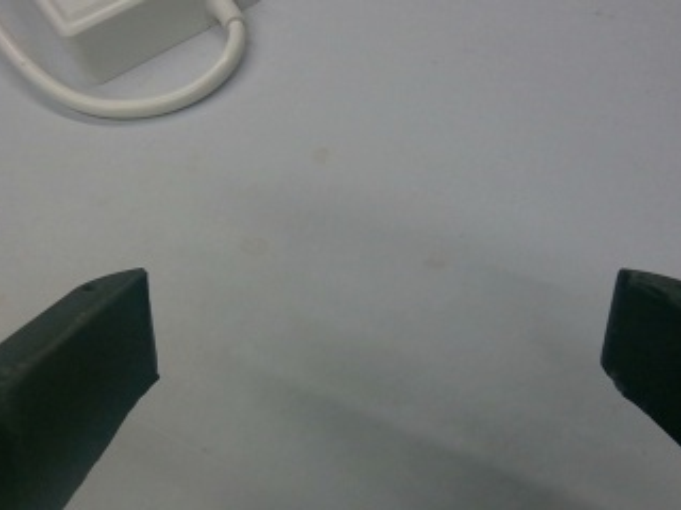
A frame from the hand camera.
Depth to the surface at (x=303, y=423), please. Around 12.7 cm
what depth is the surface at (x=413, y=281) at Around 14.5 cm
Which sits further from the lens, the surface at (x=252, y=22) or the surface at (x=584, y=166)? The surface at (x=252, y=22)
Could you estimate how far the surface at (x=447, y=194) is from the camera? Around 16.0 cm
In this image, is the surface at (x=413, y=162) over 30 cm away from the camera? No
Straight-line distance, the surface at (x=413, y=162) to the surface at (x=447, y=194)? Around 1.8 cm
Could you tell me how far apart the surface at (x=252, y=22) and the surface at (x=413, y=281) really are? Around 14.6 cm
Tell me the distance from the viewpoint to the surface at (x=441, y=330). Around 13.7 cm
